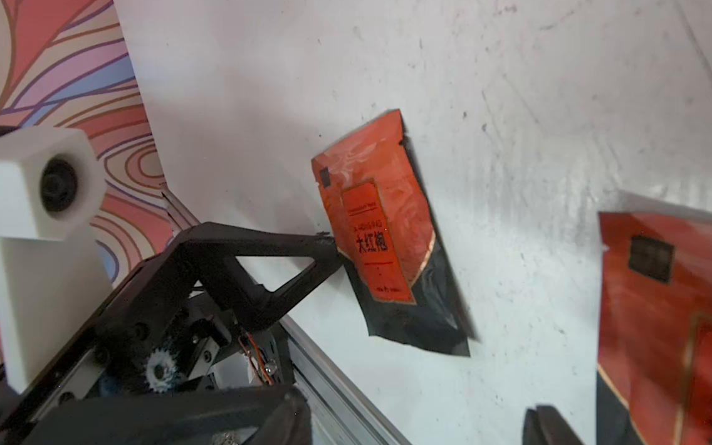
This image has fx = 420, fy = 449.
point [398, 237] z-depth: 6.6 in
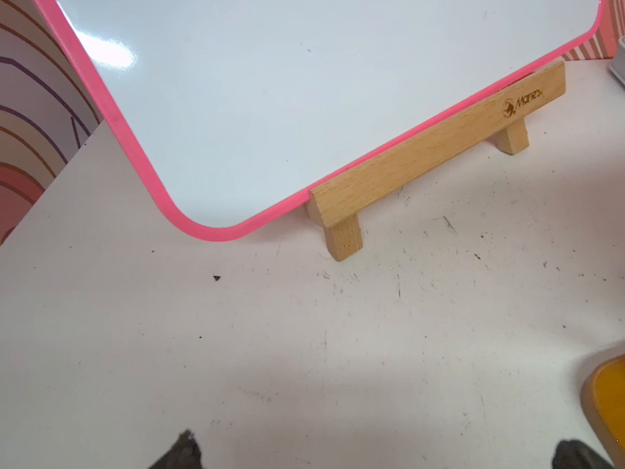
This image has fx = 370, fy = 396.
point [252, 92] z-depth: 6.5 in
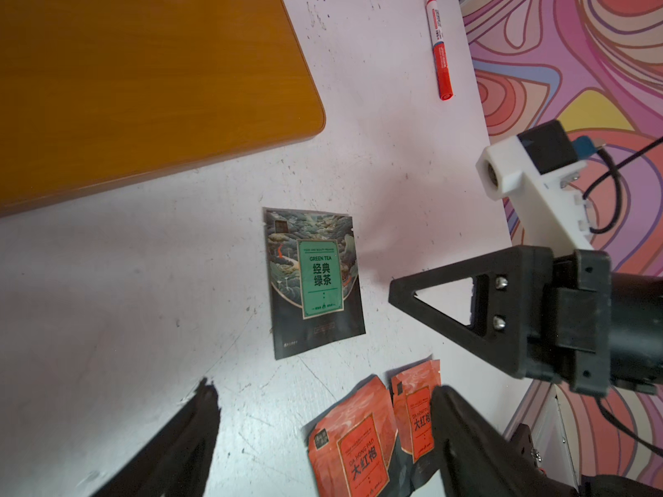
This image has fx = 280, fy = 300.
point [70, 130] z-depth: 4.5 in
